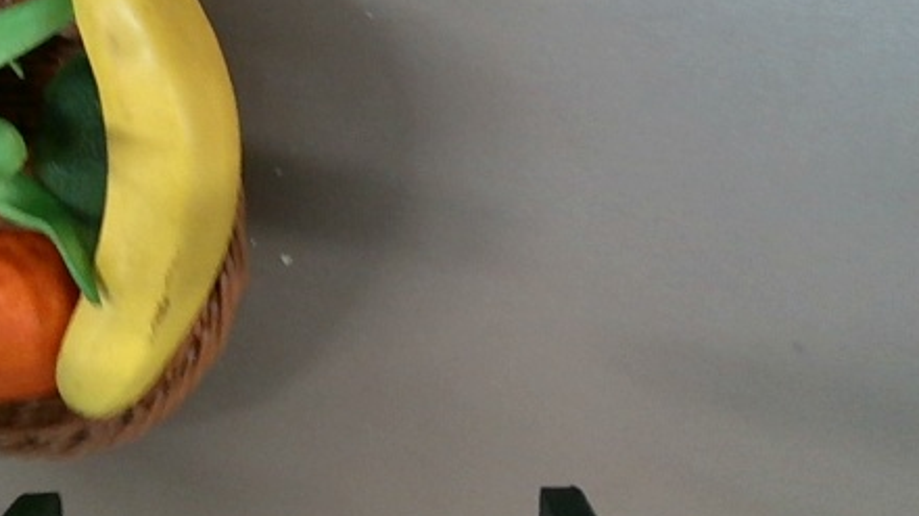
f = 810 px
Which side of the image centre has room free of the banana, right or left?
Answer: right
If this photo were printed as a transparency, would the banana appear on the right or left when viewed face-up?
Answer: left
